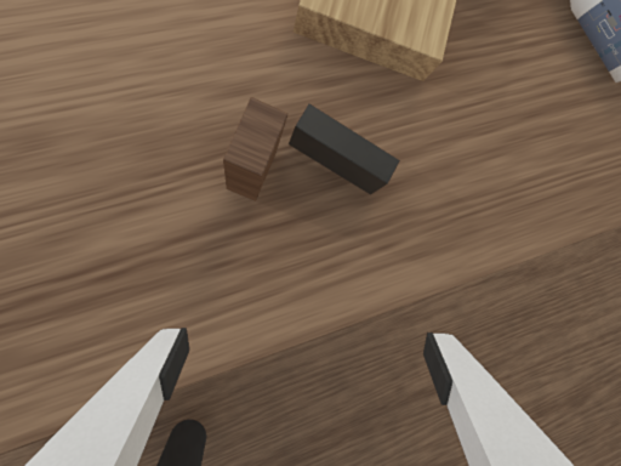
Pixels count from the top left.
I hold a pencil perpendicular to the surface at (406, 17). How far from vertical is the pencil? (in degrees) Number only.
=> 0
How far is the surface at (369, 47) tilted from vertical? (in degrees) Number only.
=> 0
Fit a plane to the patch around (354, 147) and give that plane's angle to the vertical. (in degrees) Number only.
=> 90
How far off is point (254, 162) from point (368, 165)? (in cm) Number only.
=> 11
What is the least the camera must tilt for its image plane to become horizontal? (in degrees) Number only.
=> 13
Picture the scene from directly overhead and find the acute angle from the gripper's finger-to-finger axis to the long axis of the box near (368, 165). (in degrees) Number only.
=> 28
